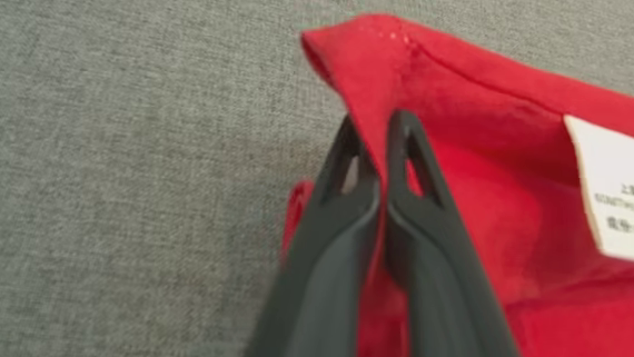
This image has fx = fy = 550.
Of point x=201, y=316 and point x=305, y=109, the one sitting further away is point x=305, y=109.
The actual distance between point x=82, y=106 and point x=201, y=316 is close to 60 millimeters.
For point x=228, y=291 versus point x=198, y=55, closer to the camera is point x=228, y=291.
From where the picture was taken, point x=76, y=164 is about 134 millimeters away.
Between point x=82, y=106 and point x=432, y=22, the one closer to the camera is point x=82, y=106.
The straight-line distance between point x=76, y=164 and point x=198, y=55 is 45 millimeters.
